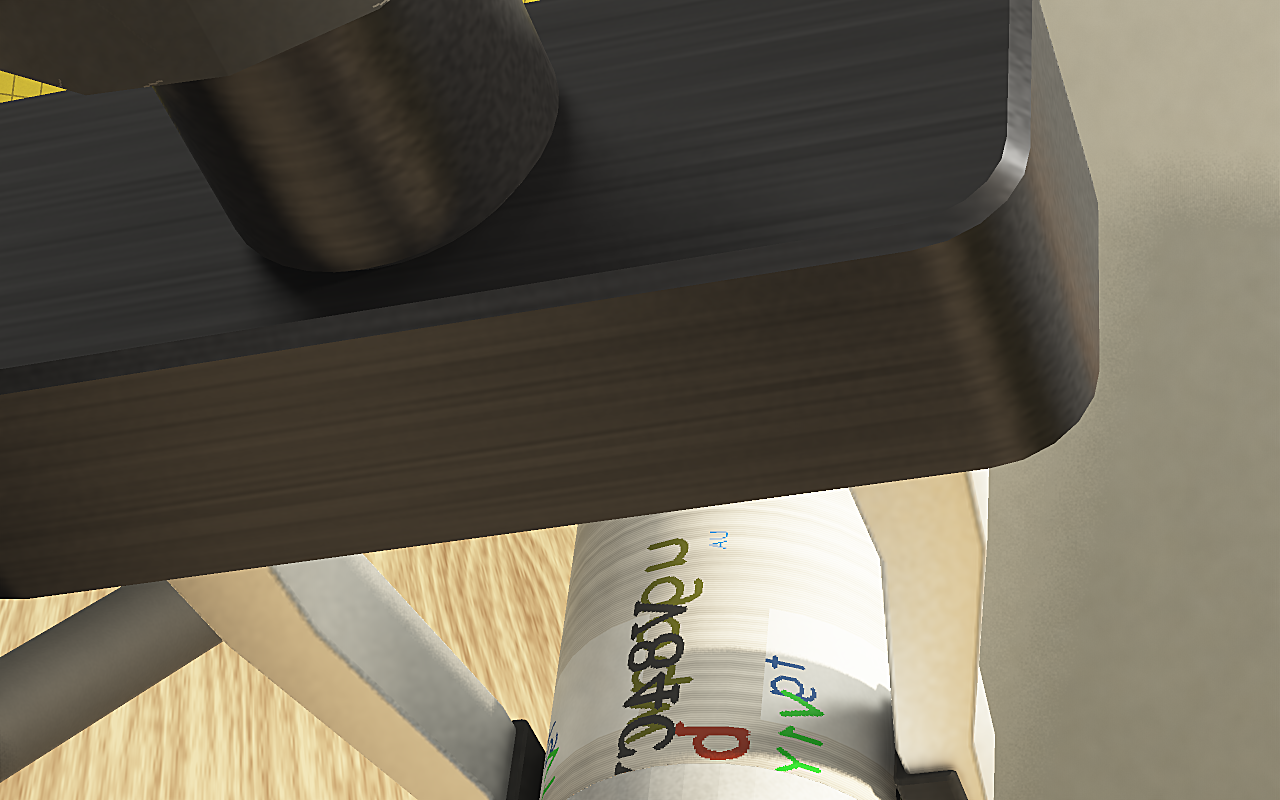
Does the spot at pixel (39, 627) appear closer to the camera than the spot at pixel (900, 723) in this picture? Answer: No.
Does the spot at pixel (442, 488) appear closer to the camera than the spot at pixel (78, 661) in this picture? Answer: Yes.
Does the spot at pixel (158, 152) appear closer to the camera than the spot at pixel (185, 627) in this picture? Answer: Yes.
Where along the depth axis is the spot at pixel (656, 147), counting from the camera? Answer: Approx. 35.8 cm.
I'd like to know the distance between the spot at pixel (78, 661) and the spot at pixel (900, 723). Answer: Approx. 24.8 cm.
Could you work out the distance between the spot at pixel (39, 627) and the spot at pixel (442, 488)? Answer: Approx. 63.2 cm.
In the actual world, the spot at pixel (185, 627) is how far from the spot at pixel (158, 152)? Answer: Approx. 28.3 cm.
